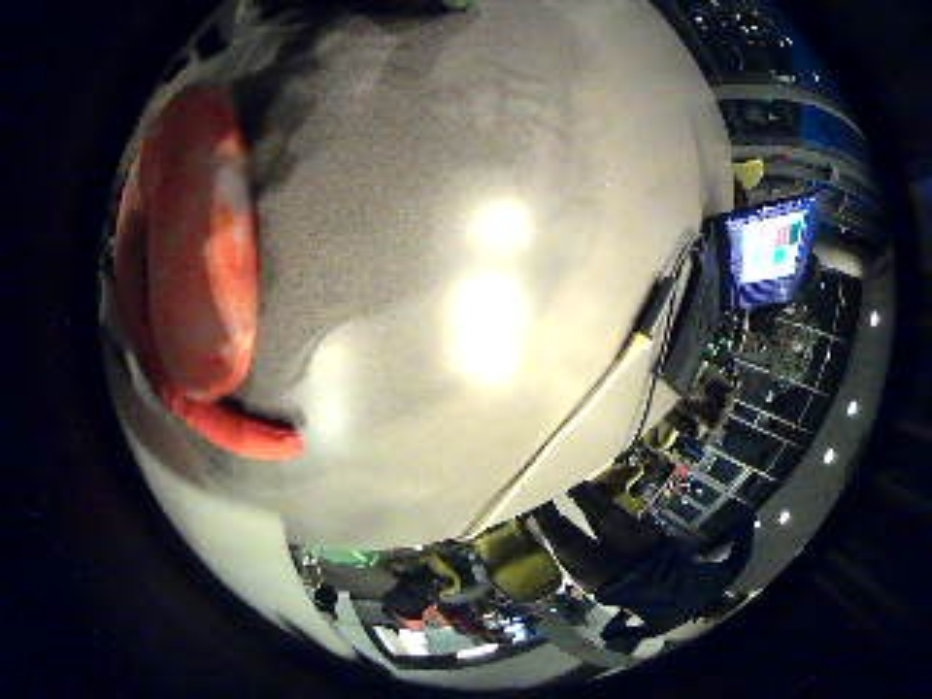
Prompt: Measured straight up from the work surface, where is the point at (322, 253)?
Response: About 0.0 centimetres

